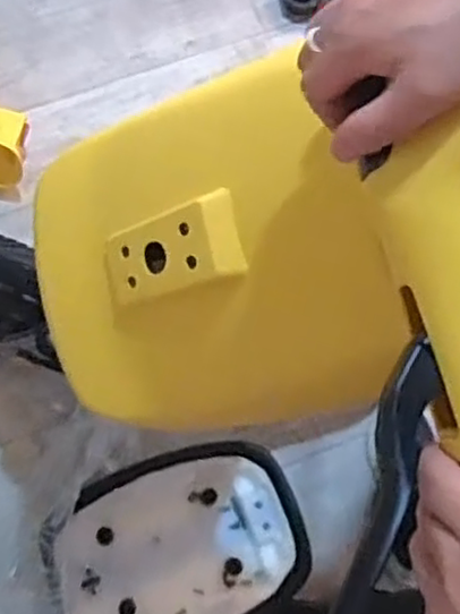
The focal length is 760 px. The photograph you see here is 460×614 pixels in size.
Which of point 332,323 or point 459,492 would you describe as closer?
point 459,492

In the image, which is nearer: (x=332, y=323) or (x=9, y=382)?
(x=332, y=323)

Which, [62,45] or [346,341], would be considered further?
[62,45]

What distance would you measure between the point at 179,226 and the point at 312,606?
79.9 cm

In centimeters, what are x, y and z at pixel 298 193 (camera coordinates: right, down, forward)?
(4.4, -7.4, 48.9)

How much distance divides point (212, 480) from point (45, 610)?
28.8cm

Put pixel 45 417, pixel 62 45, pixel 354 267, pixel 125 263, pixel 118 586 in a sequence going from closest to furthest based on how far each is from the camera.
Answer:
1. pixel 354 267
2. pixel 125 263
3. pixel 118 586
4. pixel 45 417
5. pixel 62 45

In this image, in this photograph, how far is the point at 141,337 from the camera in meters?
0.610

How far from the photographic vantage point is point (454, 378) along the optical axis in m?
0.342

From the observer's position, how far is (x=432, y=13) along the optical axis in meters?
0.309

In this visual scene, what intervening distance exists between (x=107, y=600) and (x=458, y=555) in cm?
90.2

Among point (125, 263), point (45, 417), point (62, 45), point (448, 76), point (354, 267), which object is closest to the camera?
point (448, 76)

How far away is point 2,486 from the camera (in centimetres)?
120.1

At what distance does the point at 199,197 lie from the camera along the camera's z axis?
0.524m

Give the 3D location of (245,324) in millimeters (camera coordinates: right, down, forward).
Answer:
(10, 11, 537)

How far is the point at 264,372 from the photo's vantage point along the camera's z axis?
1.849ft

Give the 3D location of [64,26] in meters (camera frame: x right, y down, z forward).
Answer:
(-0.327, -0.554, 1.432)

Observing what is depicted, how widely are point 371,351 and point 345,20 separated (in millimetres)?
222

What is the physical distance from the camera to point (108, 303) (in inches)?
24.37

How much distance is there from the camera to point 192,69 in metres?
1.455

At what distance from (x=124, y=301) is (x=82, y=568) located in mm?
642

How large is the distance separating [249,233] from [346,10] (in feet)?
0.640

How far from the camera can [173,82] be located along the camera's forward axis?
4.754 feet
